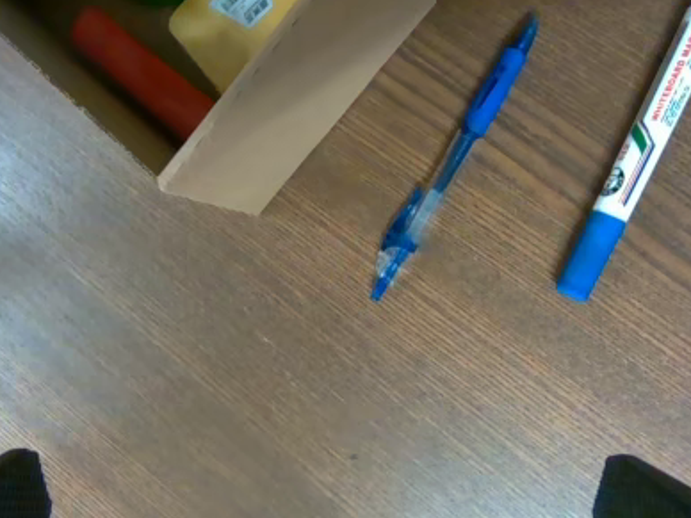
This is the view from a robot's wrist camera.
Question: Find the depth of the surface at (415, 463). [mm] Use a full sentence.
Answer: The surface at (415, 463) sits 276 mm from the camera.

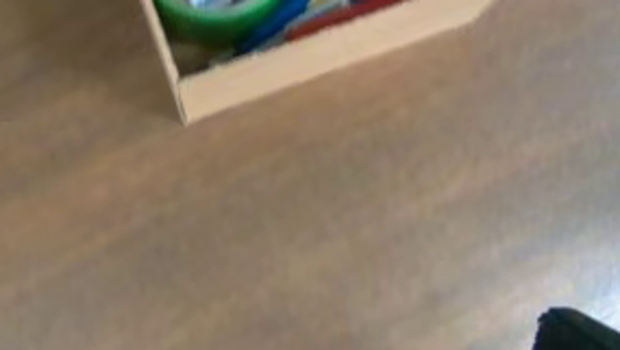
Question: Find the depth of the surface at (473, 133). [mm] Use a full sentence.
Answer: The surface at (473, 133) sits 446 mm from the camera.

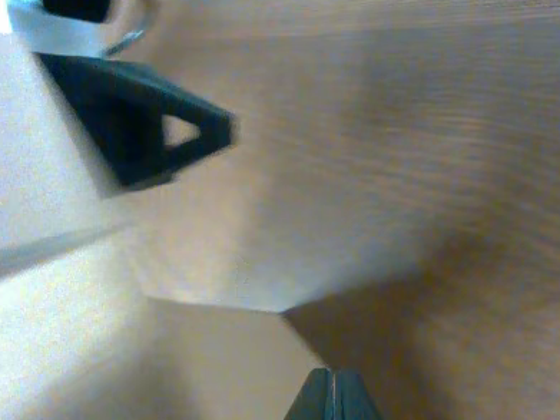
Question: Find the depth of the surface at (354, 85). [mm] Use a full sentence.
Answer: The surface at (354, 85) sits 308 mm from the camera.

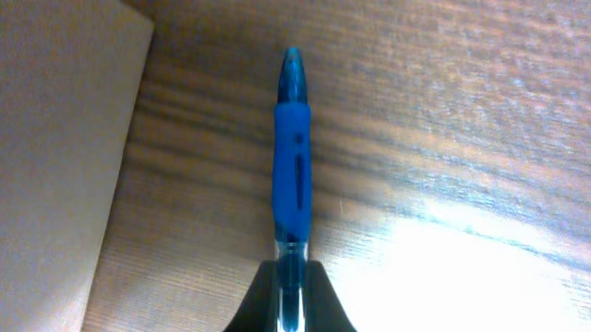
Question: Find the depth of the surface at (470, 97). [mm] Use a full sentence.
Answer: The surface at (470, 97) sits 91 mm from the camera.

